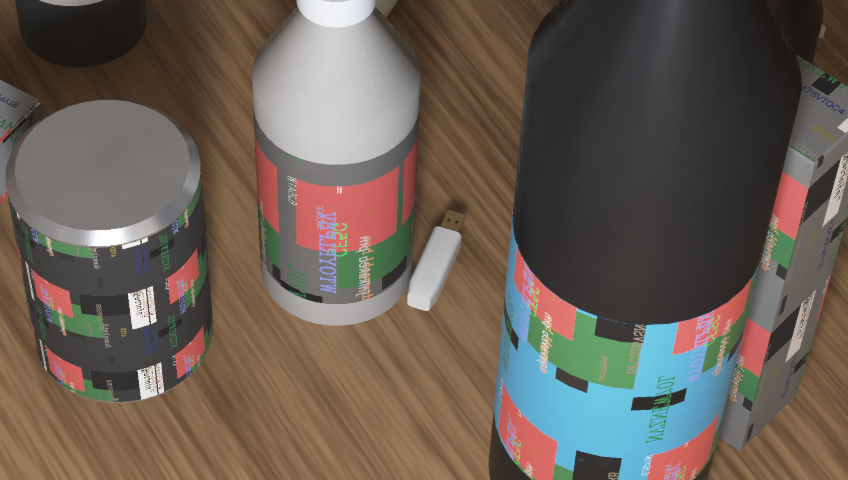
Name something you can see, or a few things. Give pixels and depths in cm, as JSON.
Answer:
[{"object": "plug", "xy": [436, 262], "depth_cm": 92.3}]

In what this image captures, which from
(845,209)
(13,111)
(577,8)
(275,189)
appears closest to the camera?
(577,8)

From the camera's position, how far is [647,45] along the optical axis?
65.2 cm

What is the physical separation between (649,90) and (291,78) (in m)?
0.202

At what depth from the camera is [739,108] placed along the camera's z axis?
663 mm

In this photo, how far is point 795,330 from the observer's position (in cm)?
84.2

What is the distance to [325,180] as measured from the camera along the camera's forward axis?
0.842 metres

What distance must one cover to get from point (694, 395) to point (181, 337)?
217 mm

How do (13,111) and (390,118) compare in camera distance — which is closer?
(390,118)

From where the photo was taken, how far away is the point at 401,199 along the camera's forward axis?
2.861 ft

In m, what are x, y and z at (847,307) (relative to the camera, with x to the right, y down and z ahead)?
(0.182, 0.029, 0.930)

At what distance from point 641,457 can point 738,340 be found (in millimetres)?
57

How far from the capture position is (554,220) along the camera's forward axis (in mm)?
707

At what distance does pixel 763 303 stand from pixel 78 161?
0.866 ft

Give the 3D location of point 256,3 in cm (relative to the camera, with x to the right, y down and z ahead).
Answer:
(-8.0, -11.3, 103.5)

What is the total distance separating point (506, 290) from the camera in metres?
0.779

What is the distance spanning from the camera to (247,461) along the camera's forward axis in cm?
87.1

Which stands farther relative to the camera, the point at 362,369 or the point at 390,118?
the point at 362,369
